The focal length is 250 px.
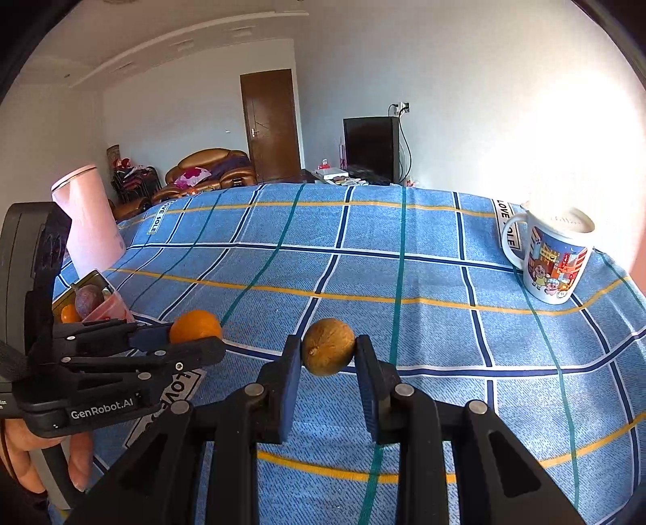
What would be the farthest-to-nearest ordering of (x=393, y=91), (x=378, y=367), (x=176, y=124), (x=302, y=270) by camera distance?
(x=176, y=124) > (x=393, y=91) > (x=302, y=270) > (x=378, y=367)

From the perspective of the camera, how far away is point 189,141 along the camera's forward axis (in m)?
3.19

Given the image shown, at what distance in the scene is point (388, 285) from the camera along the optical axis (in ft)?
0.80

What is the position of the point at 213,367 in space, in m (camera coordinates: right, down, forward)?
(-0.092, 0.073, 0.178)

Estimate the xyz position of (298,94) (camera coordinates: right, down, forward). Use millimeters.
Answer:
(-483, -3202, 3432)

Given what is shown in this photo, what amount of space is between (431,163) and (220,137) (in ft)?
11.81

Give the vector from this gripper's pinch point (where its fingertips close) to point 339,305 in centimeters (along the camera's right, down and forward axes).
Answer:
(1.1, -1.2, 10.1)

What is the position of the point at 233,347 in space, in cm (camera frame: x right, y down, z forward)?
(-7.9, 5.8, 19.6)

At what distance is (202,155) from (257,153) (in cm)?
102.8

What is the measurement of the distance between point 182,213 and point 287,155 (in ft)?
13.84

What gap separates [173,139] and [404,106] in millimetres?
3719

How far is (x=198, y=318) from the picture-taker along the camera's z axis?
0.15 m

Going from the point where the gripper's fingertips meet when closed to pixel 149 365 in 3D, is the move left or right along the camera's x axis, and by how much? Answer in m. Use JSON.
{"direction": "left", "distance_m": 0.090}

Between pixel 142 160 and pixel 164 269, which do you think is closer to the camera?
pixel 164 269

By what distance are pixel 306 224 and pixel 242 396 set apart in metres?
0.28

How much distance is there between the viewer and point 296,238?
0.32m

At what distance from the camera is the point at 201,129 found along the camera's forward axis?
317.2cm

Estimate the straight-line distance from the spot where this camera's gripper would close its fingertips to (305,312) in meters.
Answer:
0.10

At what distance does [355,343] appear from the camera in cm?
11.3

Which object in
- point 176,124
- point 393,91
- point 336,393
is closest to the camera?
point 336,393

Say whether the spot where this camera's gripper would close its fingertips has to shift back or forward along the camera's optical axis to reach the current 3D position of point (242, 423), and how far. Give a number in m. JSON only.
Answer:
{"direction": "back", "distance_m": 0.068}

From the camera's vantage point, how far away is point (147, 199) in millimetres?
2866

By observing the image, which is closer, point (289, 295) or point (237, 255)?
point (289, 295)

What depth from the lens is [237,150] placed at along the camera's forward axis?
3.46m

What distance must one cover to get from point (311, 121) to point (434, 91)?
2.69 m

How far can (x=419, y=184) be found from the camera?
1.41 m

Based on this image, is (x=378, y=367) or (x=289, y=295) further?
(x=289, y=295)
